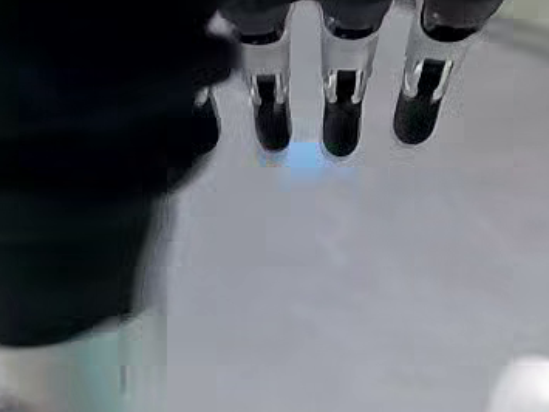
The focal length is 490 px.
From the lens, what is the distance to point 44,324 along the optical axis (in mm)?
79

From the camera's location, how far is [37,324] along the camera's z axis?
0.257ft

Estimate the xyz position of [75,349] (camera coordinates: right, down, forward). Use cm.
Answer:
(-3.7, 2.7, 9.0)

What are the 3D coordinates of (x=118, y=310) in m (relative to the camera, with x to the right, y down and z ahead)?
(-0.028, 0.019, 0.088)

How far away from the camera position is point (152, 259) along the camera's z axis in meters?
0.431

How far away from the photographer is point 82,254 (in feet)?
0.226

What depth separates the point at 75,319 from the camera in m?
0.082

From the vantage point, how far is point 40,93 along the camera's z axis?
0.160 ft

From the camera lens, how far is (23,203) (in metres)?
0.057

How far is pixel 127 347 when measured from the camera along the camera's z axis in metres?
0.130

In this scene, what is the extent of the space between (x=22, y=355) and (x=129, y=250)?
0.030 meters

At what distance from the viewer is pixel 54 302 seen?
0.075 m

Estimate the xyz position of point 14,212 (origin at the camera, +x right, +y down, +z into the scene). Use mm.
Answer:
(-30, 1, 58)

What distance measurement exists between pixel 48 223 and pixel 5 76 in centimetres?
2.0
